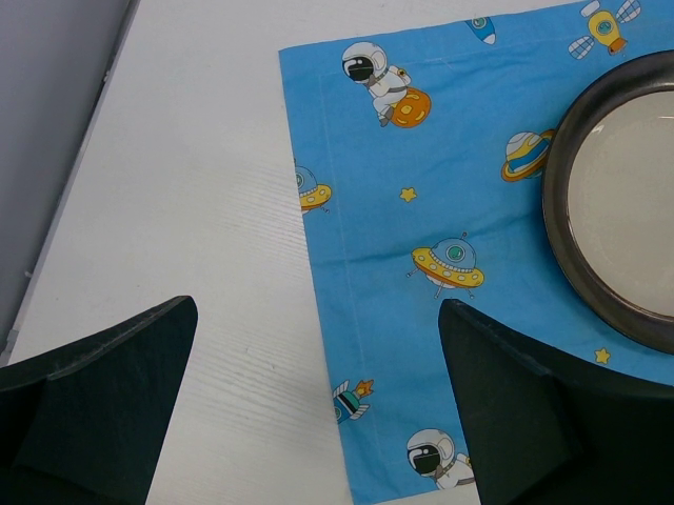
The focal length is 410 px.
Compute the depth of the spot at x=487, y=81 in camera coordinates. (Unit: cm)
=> It's 32.7 centimeters away.
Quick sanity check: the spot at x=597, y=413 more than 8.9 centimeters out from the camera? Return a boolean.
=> false
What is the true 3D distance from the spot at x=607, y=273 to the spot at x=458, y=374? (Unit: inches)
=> About 9.9 inches.
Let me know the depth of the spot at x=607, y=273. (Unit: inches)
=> 12.2 inches or so.
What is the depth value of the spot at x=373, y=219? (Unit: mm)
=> I'd say 320 millimeters.
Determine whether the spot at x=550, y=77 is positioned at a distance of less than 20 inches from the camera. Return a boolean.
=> true
